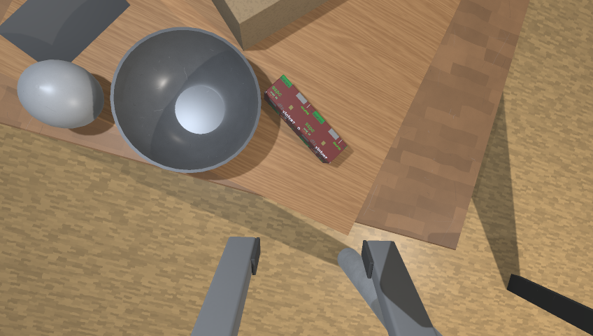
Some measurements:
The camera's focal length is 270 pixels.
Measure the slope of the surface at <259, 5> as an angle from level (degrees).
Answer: 1 deg.
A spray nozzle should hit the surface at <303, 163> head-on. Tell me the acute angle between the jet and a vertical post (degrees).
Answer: 0 deg.
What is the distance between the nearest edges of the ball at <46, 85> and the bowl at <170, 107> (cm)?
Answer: 2.5 centimetres.
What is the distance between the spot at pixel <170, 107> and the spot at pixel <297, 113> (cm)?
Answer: 14.7 centimetres.
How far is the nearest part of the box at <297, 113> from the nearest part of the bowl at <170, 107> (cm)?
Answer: 1.0 centimetres.
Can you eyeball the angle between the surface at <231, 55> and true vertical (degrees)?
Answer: 17 deg.
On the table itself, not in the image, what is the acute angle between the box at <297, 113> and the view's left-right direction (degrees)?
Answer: 47 deg.
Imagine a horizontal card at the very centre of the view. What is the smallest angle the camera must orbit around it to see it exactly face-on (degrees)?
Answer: 8 deg.
